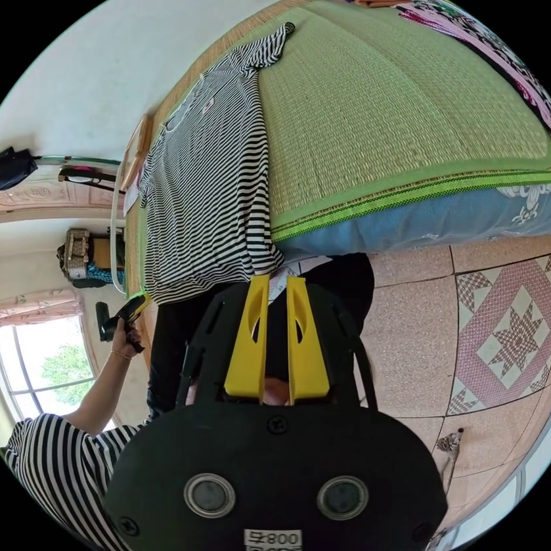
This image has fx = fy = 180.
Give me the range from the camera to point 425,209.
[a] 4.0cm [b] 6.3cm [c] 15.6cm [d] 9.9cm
[c]

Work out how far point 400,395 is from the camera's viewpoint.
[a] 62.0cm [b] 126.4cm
[a]

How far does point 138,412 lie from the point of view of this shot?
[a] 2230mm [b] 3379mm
[a]

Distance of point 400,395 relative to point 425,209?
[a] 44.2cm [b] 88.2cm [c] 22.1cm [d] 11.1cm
[b]

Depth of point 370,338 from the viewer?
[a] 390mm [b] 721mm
[b]

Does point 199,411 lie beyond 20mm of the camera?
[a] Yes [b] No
[a]

